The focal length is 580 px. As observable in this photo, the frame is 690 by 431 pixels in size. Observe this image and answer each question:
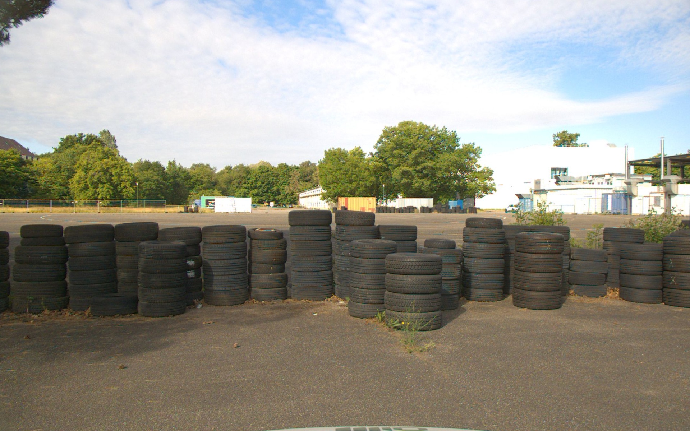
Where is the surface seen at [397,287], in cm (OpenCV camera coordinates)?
(54, 84, 673)

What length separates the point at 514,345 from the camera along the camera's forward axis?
237 inches

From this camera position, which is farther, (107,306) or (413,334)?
(107,306)

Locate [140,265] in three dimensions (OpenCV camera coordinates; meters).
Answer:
(-2.79, 0.68, 7.71)

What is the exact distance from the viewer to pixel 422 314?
610 cm

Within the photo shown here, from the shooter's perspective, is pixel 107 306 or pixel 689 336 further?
pixel 107 306

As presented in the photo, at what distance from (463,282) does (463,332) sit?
7.40 feet

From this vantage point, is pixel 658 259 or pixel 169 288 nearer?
pixel 169 288

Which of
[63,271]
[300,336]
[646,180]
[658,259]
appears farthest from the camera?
[646,180]

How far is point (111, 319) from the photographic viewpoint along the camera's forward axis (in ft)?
25.0

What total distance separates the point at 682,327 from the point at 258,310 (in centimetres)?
542

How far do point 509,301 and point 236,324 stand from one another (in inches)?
163

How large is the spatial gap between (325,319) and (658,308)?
4.92 m

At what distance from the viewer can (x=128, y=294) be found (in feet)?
27.1

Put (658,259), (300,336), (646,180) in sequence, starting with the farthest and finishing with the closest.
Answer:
(646,180) → (658,259) → (300,336)

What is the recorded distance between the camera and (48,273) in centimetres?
805

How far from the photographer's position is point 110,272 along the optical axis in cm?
827

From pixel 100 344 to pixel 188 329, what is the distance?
1.01 metres

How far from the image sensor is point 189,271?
27.7 feet

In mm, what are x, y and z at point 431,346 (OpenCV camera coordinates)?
(792, 1259, 5705)

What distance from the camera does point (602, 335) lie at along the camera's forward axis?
6549 millimetres

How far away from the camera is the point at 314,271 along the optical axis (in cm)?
868

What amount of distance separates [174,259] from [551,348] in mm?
4753
